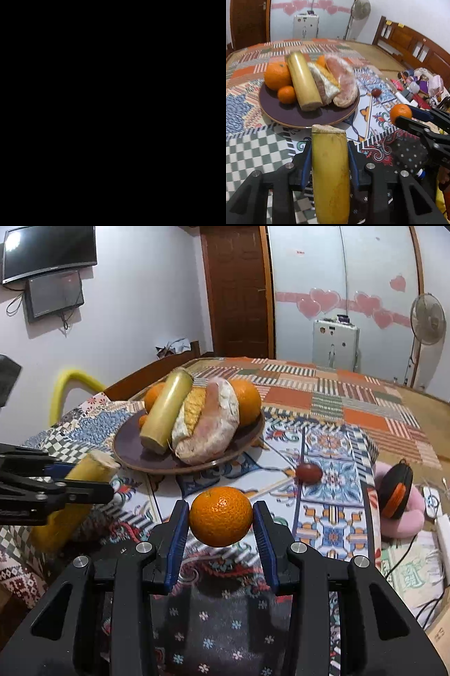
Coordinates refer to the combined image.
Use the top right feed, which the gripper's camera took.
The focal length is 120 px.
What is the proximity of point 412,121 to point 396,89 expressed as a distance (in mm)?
667

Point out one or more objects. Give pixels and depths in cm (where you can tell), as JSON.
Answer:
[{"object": "wooden headboard", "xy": [424, 50]}, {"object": "dark purple plate", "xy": [311, 117], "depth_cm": 17.7}]

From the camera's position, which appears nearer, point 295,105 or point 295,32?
point 295,105

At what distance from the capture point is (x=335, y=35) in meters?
1.85

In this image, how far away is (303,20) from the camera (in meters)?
1.16

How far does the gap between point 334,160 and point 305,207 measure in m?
0.08

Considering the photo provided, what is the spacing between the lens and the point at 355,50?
1.03 m

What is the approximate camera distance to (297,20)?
3.735 feet

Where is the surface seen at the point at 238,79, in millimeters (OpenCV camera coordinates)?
(-578, -194, 463)

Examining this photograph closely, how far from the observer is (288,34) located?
149.4 centimetres

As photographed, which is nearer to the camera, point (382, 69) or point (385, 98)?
point (385, 98)

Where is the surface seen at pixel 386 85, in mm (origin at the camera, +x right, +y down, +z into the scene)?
(145, -79, 317)

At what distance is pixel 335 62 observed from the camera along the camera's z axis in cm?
19.5

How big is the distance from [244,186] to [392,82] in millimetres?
887

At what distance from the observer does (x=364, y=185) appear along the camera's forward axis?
6.3 cm

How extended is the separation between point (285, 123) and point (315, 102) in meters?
0.05

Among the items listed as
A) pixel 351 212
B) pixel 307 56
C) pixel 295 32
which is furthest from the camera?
pixel 295 32

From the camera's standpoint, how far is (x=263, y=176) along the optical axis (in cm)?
5.9
